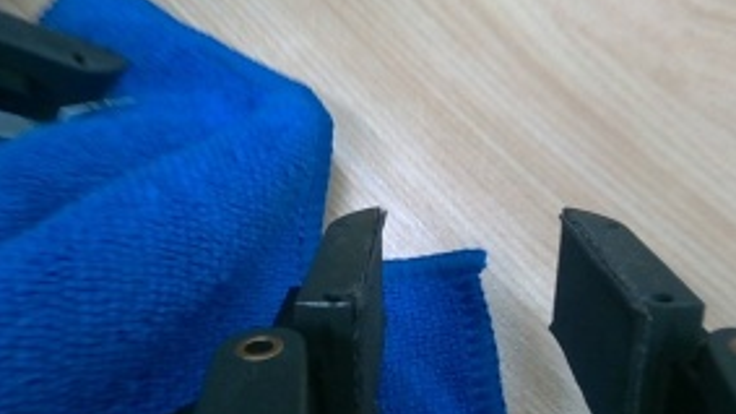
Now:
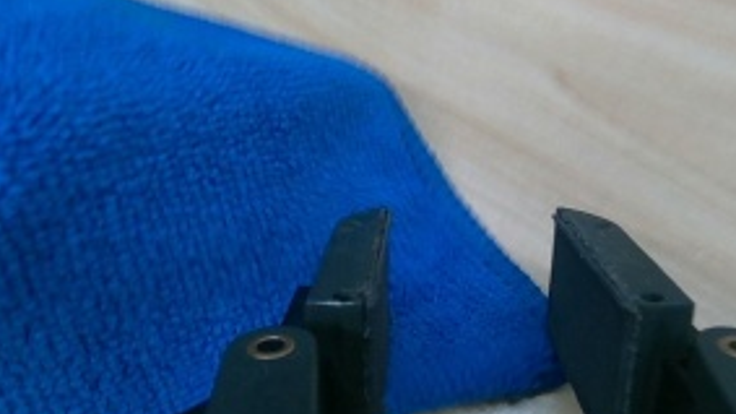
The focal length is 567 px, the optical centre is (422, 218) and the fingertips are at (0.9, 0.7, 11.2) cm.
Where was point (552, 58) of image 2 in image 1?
out of view
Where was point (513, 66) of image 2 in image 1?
out of view
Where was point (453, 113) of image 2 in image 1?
[702, 207]
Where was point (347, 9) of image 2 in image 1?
[593, 70]
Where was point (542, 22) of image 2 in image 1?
out of view
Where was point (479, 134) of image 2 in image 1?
[726, 234]
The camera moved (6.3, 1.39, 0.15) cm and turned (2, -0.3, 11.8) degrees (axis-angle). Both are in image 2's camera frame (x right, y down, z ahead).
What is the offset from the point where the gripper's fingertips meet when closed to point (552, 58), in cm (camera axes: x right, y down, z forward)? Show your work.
Match in image 1: out of view, so can't triangulate
Depth by eye: about 14.8 cm
Right of the camera = (x - centre x) * depth / focal length = (552 - 422) * 14.8 / 567 = 3.4 cm
Down from the camera = (y - centre y) * depth / focal length = (58 - 218) * 14.8 / 567 = -4.2 cm
From the fingertips = (right, down, depth) - fingertips = (3.4, -4.2, 14.8) - (0.9, 0.7, 11.2) = (2.5, -4.9, 3.6) cm
Would closing now pinch that exact spot? no
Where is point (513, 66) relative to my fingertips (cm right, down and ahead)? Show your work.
Match in image 1: out of view, so can't triangulate
Depth by eye: about 14.8 cm
Right of the camera = (x - centre x) * depth / focal length = (513 - 422) * 14.8 / 567 = 2.4 cm
Down from the camera = (y - centre y) * depth / focal length = (66 - 218) * 14.8 / 567 = -4.0 cm
From the fingertips = (right, down, depth) - fingertips = (2.4, -4.0, 14.8) - (0.9, 0.7, 11.2) = (1.5, -4.7, 3.6) cm
Would closing now pinch that exact spot? no
